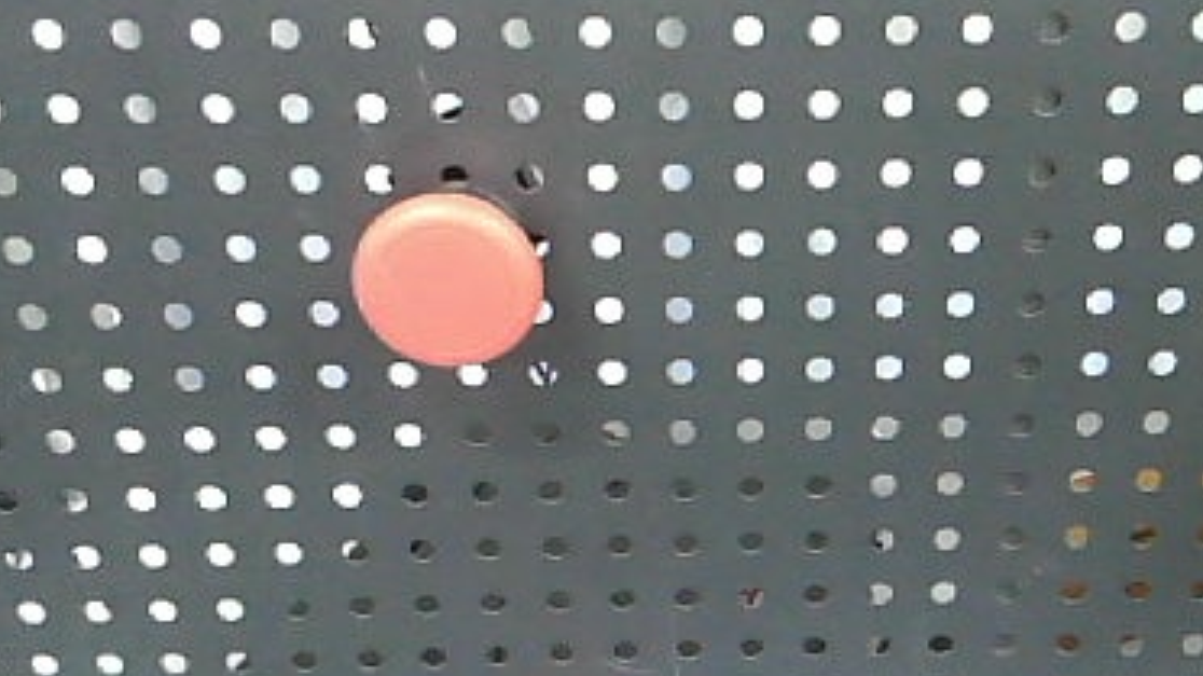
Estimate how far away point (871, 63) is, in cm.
33.2
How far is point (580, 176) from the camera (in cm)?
34.2
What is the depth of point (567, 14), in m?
0.326
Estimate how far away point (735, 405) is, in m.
0.368
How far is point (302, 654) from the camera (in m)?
0.395
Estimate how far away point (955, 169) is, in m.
0.342
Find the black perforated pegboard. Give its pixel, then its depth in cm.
(913, 380), 36.6 cm
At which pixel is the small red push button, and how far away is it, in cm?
(444, 279), 32.6 cm
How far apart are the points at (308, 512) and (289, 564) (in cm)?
1.6
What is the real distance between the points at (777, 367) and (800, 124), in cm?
5.8
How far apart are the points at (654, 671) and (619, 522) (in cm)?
4.5
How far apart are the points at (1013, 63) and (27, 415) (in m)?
0.236
